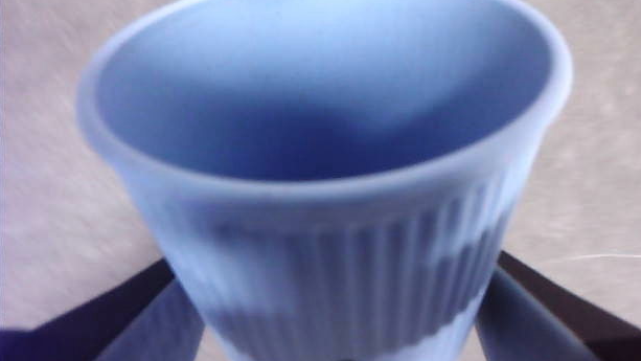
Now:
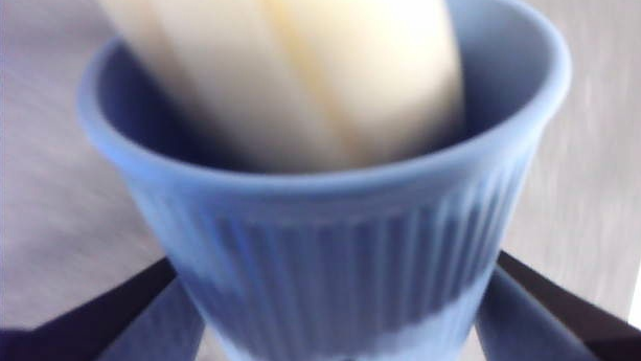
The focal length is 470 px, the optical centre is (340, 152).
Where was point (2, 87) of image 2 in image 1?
[4, 130]
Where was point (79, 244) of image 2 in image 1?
[103, 268]
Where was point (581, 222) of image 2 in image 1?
out of view
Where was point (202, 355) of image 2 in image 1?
on the gripper
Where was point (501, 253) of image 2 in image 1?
on the gripper
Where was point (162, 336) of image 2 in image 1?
on the gripper
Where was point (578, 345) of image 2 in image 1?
on the gripper
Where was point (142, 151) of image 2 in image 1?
on the gripper
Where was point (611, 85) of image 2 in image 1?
out of view
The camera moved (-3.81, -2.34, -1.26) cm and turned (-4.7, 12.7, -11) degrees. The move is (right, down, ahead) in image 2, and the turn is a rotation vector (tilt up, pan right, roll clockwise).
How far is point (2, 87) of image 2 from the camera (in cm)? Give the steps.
Match in image 1: (4, 130)
Lens distortion: small
Without the rotation = (4, 130) rotated by (4.7, -12.7, 11) degrees = (-175, -9)
Disparity in x = -175 - 2 = -177 px
Pixels from centre = -175 - 340 = -515 px
Depth = (focal length · move right - pixels from centre · move ahead) / disparity = (470 · (-3.81) - (-515) · (-1.26)) / (-177) = (-1790.7 - 648.9) / (-177) = -2439.6 / (-177) = 13.8 cm
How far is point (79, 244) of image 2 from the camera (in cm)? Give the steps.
Match in image 1: (103, 268)
Lens distortion: small
Without the rotation = (103, 268) rotated by (4.7, -12.7, 11) degrees = (-59, 178)
Disparity in x = -59 - 79 = -138 px
Pixels from centre = -59 - 340 = -399 px
Depth = (focal length · move right - pixels from centre · move ahead) / disparity = (470 · (-3.81) - (-399) · (-1.26)) / (-138) = (-1790.7 - 502.74) / (-138) = -2293.44 / (-138) = 16.6 cm
